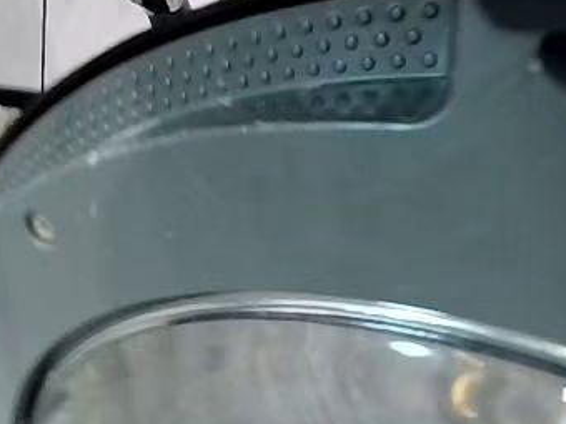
> What's the depth of the surface at (563, 170) in this frame? [centimetres] Just the number.
6.9
> camera to the surface at (295, 359) distance pls
[centimetres] Just the number.
11.7
> Please tell me the depth of the surface at (466, 70) as seen from the camera. [centimetres] Just the number.
6.3
> Estimate how far from the lens the surface at (420, 177) is. [centimetres] Just the number.
7.7
> Say the depth of the surface at (382, 379). [centimetres] Just the number.
11.4
> distance from the surface at (283, 416) to the surface at (563, 170)? [centimetres] Just the number.
8.8
> How far away from the viewer does the surface at (283, 416) sit? [centimetres] Just the number.
12.8
> Is the surface at (50, 221) less than 6 cm out from the lens? Answer yes or no.
no
